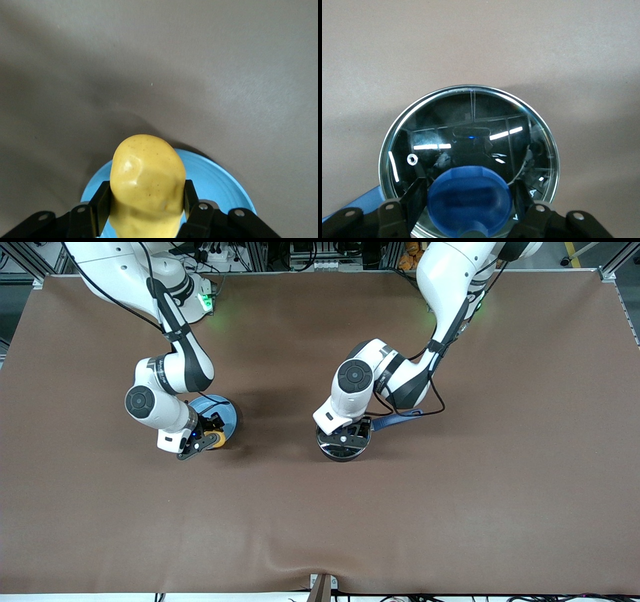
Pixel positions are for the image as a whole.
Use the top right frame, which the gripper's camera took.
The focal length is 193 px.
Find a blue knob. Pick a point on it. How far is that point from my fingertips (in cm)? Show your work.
Where the fingertips would meet: at (470, 193), depth: about 16.4 cm
Blue knob: at (468, 197), depth: about 14.1 cm
Forward = object depth - fingertip depth = 14.1 - 16.4 = -2.3 cm
Right of the fingertips: about 0.0 cm
Down from the fingertips: about -0.6 cm
Straight-line distance = sqrt(forward^2 + right^2 + down^2) = sqrt((-2.3)^2 + 0.0^2 + (-0.6)^2) = 2.4 cm
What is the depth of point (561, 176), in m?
0.276
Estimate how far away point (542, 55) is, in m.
0.250
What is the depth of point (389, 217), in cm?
9.8
